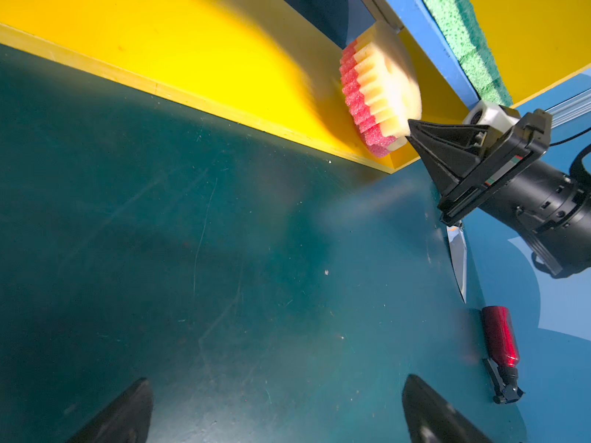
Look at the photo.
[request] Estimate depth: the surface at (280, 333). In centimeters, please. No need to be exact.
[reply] 19 centimeters.
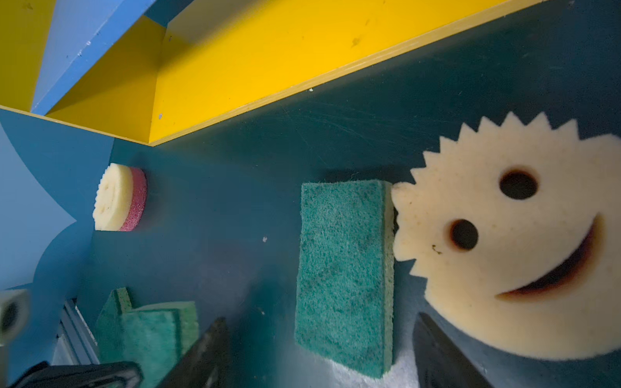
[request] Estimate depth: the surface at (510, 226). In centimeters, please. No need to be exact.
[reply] 12 centimeters.
